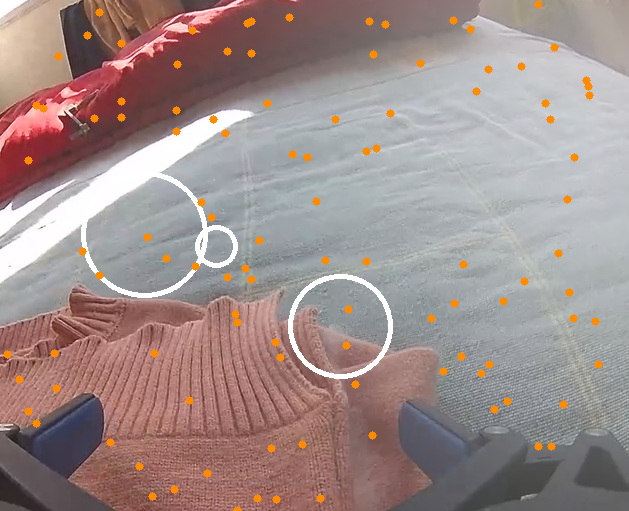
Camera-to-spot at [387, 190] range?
12.7 inches

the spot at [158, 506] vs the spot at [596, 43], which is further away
The spot at [596, 43]

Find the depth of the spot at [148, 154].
22.3 inches

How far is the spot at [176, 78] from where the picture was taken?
27.6 inches

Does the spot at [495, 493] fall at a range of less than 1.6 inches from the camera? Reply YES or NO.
NO

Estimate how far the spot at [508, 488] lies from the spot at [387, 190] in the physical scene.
10.4 inches

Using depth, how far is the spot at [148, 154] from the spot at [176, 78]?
8.3 inches

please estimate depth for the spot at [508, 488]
3.0 inches

